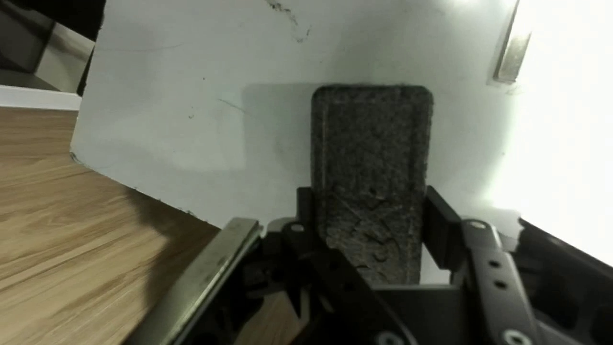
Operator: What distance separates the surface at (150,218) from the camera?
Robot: 70 centimeters
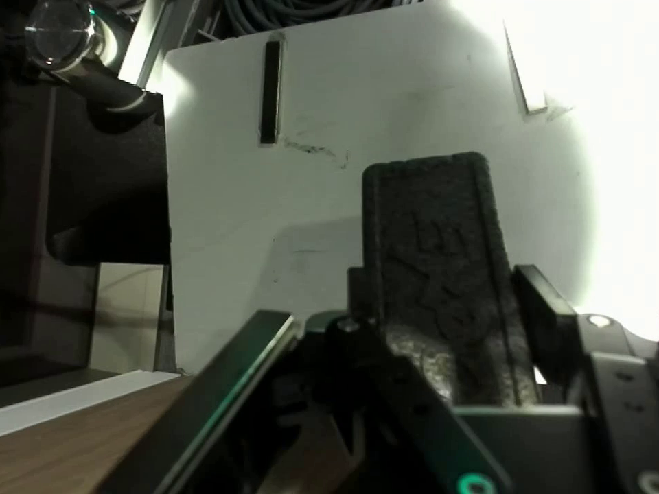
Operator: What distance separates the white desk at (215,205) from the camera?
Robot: 30 centimeters
